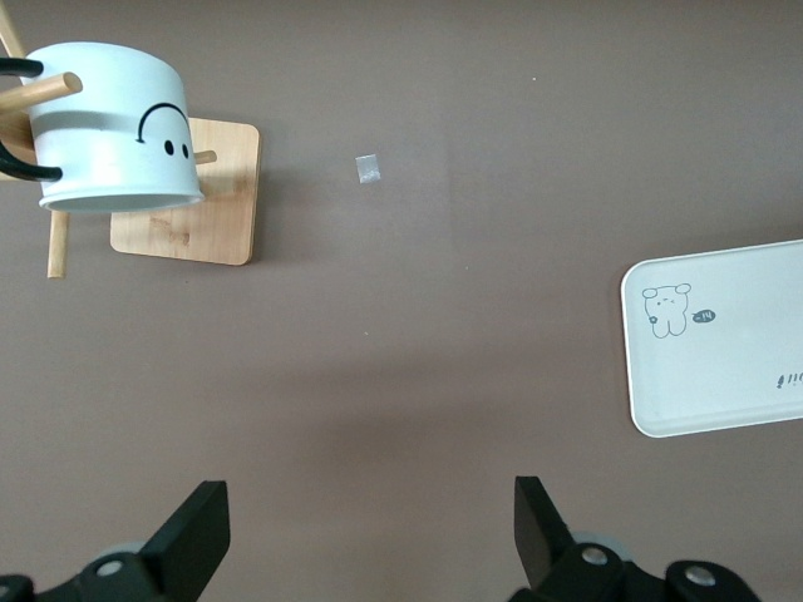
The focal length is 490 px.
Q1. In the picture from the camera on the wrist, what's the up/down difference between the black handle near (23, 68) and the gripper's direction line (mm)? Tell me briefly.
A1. Around 177 millimeters up, I think.

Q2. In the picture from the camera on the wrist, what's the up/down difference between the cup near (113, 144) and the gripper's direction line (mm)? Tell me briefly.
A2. Around 144 millimeters up, I think.

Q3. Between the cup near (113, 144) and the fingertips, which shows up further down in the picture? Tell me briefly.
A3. The fingertips are further down in the picture.

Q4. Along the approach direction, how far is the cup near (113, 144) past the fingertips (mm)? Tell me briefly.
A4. The cup near (113, 144): 123 millimeters.

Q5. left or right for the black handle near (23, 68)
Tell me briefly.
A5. Left, judging by the image.

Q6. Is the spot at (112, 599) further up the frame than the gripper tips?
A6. No.

